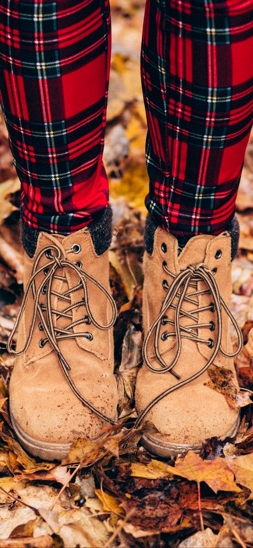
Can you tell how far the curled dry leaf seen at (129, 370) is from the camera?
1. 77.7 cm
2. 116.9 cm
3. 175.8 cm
1. 77.7 cm
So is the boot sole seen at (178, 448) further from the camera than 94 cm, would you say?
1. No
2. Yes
1. No
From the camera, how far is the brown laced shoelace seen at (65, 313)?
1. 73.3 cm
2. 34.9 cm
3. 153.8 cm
1. 73.3 cm
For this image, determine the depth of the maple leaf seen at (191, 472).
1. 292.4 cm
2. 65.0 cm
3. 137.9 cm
2. 65.0 cm
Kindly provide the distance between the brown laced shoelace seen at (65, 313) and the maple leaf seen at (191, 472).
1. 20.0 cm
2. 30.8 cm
1. 20.0 cm
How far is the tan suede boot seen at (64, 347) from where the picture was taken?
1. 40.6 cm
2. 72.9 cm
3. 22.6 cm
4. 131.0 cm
2. 72.9 cm
